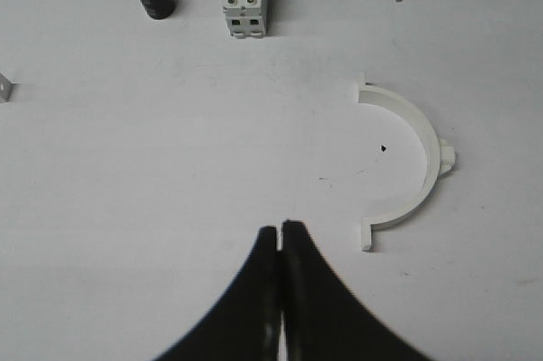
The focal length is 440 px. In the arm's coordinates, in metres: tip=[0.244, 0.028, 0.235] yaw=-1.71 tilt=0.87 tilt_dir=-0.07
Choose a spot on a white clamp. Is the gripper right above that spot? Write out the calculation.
White clamp: at (440, 153)
Going straight down, the gripper lands at: (315, 337)
Gap right in the image ≈ 0.105 m
Gap up in the image ≈ 0.128 m
Image right, in the arm's axes = (cos(yaw), sin(yaw)) = (cos(-1.71), sin(-1.71)) = (-0.139, -0.990)
Image up, in the arm's axes = (-sin(yaw), cos(yaw)) = (0.990, -0.139)
Move = gap right × image right + gap up × image up = 0.105 × (-0.139, -0.990) + 0.128 × (0.990, -0.139) = (0.112, -0.122) m
New position = tip + move = (0.244, 0.028) + (0.112, -0.122) = (0.356, -0.094) m
Distance to move = √(0.112² + (-0.122)²) = 0.166 m
Lined up (within 0.02 m)? 0.166 ≥ 0.02, so no
